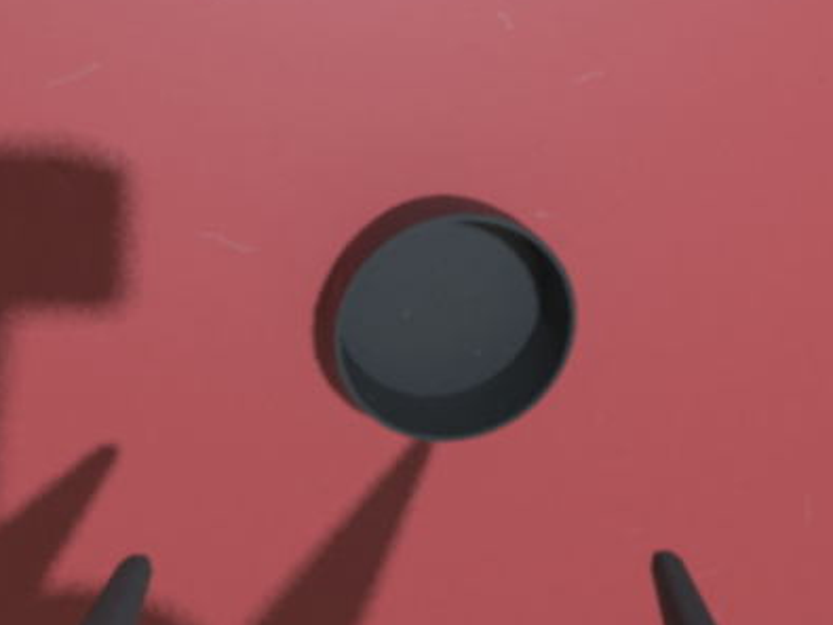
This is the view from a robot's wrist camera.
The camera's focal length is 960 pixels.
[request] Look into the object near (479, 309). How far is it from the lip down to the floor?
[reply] 1.8 cm
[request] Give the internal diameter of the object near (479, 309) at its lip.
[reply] 5.2 cm
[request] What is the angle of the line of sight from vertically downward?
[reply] 26°
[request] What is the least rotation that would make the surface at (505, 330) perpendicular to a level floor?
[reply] 90°
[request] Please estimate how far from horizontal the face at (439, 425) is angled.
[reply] 87°
